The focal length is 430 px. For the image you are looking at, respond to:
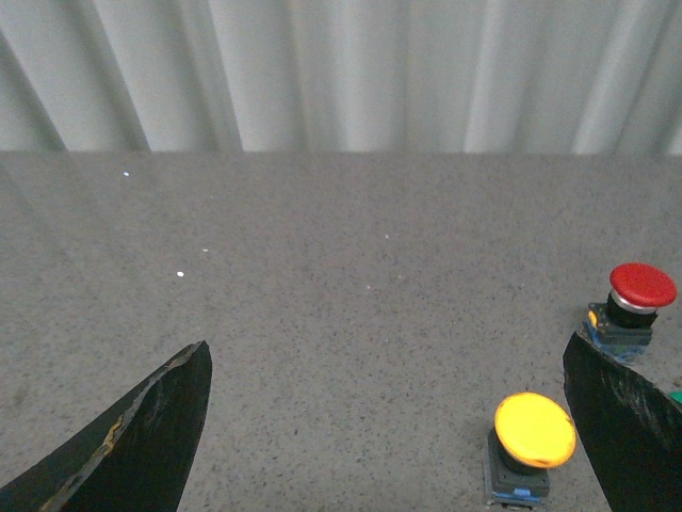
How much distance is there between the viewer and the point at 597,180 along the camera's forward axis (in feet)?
1.67

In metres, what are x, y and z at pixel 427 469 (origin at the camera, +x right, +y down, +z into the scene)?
(0.056, 0.133, 0.271)

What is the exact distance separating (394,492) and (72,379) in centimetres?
26.9

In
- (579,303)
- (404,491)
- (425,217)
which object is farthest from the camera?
(425,217)

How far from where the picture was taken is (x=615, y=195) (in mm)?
483

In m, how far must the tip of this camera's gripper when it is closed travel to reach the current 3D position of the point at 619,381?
0.05

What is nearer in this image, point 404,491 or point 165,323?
point 404,491

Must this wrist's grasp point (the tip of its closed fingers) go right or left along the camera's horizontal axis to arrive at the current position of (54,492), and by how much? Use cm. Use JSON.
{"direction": "left", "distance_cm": 4.8}

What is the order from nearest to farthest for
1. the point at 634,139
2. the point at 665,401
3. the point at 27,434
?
the point at 665,401
the point at 27,434
the point at 634,139

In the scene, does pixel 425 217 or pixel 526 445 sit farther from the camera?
pixel 425 217

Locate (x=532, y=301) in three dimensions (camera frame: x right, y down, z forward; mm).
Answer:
(168, 34, 372)

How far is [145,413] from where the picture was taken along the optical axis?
7.3 cm

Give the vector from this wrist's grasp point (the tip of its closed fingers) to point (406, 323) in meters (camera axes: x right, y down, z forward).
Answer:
(0.047, 0.031, 0.262)

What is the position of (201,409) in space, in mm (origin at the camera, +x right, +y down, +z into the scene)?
(-30, 32, 93)

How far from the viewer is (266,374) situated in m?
0.33

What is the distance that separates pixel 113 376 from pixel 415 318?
9.98 inches

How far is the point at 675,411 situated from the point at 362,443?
0.24 m

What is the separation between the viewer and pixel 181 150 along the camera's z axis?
649mm

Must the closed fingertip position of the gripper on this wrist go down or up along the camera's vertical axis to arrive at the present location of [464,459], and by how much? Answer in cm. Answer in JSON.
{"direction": "down", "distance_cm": 10.7}

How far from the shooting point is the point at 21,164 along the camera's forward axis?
25.73 inches

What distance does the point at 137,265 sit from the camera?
449 millimetres

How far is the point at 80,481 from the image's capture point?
6.0 centimetres

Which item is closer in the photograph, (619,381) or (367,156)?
(619,381)

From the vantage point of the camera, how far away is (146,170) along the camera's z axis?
61.0cm

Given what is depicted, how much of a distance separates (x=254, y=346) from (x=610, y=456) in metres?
0.30

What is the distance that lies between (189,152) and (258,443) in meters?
0.49

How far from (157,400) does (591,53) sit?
0.60m
